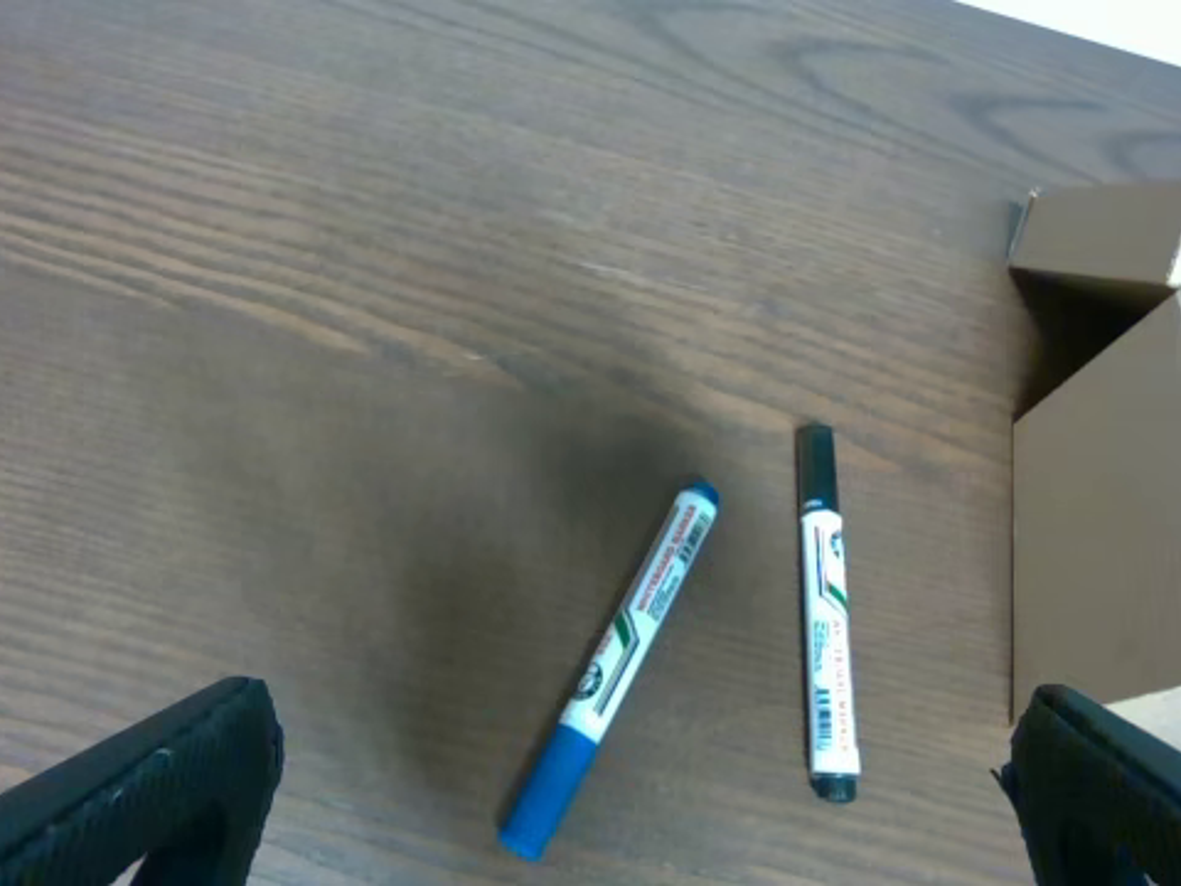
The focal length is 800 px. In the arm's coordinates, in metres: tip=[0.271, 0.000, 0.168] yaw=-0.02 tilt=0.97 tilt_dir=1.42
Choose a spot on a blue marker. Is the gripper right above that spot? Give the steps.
Blue marker: pixel (567, 759)
Spot straight below the gripper: (528, 816)
Error right in the image ≈ 0.011 m
Error up in the image ≈ 0.017 m
Image right, in the arm's axes = (cos(yaw), sin(yaw)) = (cos(-0.02), sin(-0.02)) = (1.000, -0.020)
Image up, in the arm's axes = (-sin(yaw), cos(yaw)) = (0.020, 1.000)
Move = error right × image right + error up × image up = 0.011 × (1.000, -0.020) + 0.017 × (0.020, 1.000) = (0.011, 0.017) m
Target = tip + move = (0.271, 0.000) + (0.011, 0.017) = (0.282, 0.017) m
Length of the move = √(0.011² + 0.017²) = 0.02025 m
Lined up (within 0.02 m)? 0.02025 ≥ 0.02, so no
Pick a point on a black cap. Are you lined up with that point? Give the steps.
Black cap: pixel (818, 454)
Spot straight below the gripper: (528, 816)
Error right in the image ≈ 0.104 m
Error up in the image ≈ 0.134 m
Image right, in the arm's axes = (cos(yaw), sin(yaw)) = (cos(-0.02), sin(-0.02)) = (1.000, -0.020)
Image up, in the arm's axes = (-sin(yaw), cos(yaw)) = (0.020, 1.000)
Move = error right × image right + error up × image up = 0.104 × (1.000, -0.020) + 0.134 × (0.020, 1.000) = (0.107, 0.132) m
Target = tip + move = (0.271, 0.000) + (0.107, 0.132) = (0.378, 0.132) m
Length of the move = √(0.107² + 0.132²) = 0.170 m
Lined up (within 0.02 m)? 0.170 ≥ 0.02, so no
